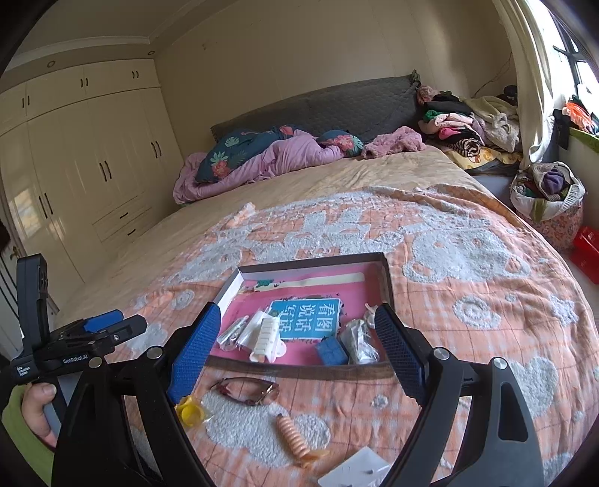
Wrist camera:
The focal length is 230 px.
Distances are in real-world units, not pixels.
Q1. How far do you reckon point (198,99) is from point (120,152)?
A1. Looks like 1.13 m.

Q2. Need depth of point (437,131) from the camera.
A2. I'd say 1.24 m.

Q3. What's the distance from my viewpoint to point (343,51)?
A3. The camera is 1.57 m from point (343,51).

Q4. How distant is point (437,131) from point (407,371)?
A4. Around 1.71 m, point to point.

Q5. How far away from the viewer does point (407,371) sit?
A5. Approximately 0.08 m.

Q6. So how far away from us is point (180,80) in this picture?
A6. That's 2.09 m.

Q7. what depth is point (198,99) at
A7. Close to 2.19 m.

